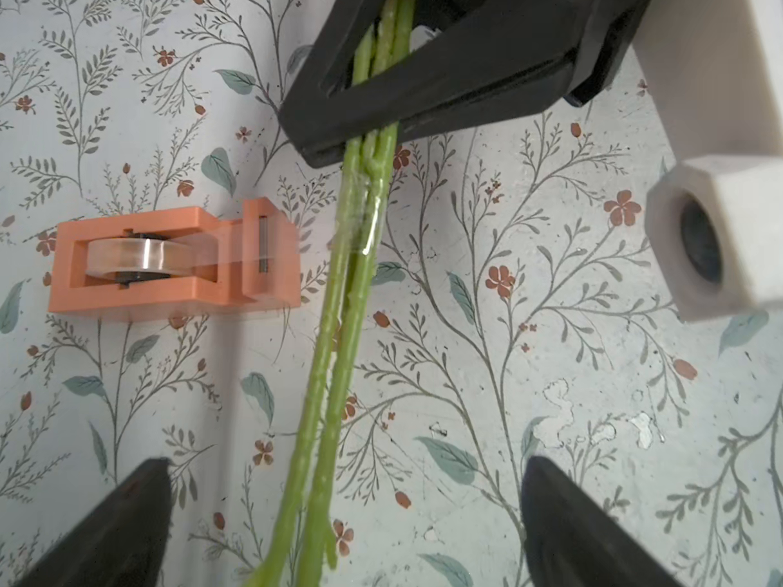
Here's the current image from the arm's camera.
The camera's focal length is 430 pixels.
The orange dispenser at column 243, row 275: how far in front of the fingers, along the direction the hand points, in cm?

roughly 11.0 cm

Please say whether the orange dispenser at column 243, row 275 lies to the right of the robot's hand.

no

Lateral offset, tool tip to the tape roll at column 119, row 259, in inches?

4.3 in to the left

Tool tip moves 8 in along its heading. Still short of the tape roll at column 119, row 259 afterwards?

no

